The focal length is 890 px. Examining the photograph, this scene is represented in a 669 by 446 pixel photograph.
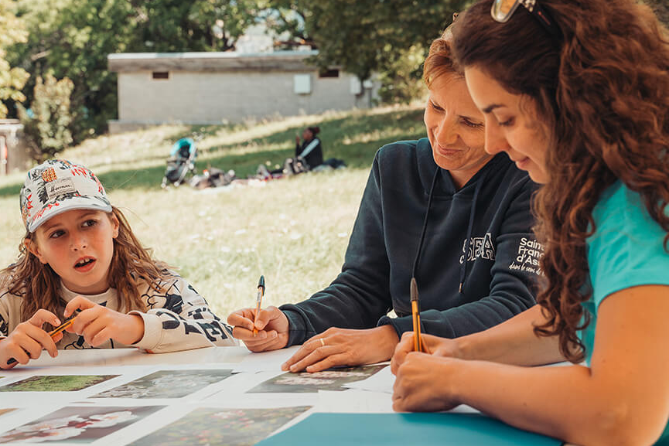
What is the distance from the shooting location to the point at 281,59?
23052 millimetres

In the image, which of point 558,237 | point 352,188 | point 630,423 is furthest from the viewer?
point 352,188

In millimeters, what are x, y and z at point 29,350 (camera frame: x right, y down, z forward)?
(-724, 302, 2088)

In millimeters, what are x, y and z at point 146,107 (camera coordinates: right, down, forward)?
(-5232, -3205, 24864)

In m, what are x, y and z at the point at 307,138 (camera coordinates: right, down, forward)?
(-0.38, -1.17, 12.50)

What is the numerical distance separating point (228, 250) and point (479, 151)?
16.7 feet

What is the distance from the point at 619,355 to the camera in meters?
1.09

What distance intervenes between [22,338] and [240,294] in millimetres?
3975

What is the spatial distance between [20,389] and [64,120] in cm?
2876

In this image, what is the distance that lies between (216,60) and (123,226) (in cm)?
2170

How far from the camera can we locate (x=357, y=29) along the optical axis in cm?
1374

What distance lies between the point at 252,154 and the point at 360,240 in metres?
12.0

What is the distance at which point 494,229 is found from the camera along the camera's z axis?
7.23 ft

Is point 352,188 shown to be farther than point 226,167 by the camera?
No

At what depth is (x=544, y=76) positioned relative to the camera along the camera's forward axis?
1.30m

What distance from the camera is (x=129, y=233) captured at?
2.62 meters

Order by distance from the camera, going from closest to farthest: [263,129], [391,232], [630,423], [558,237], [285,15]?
1. [630,423]
2. [558,237]
3. [391,232]
4. [263,129]
5. [285,15]

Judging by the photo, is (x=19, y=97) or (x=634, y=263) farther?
(x=19, y=97)

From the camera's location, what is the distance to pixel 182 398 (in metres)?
1.61

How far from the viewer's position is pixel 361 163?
462 inches

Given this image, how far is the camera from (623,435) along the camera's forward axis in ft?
3.63

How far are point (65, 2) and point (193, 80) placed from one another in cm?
1295

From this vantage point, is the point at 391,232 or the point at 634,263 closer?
the point at 634,263
